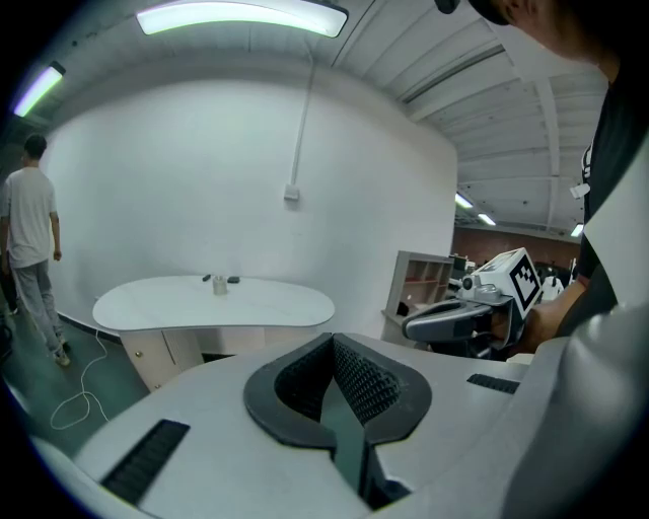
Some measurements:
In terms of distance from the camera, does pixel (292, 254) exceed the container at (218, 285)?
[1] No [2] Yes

2

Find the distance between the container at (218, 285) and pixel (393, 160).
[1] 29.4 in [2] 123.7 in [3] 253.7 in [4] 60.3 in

4

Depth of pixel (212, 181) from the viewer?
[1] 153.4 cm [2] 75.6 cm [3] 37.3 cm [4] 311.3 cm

2

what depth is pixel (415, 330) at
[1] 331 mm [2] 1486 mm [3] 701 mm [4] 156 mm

4

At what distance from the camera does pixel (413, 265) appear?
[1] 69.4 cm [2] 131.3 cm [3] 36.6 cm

2

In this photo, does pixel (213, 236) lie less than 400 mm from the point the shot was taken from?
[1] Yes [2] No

2

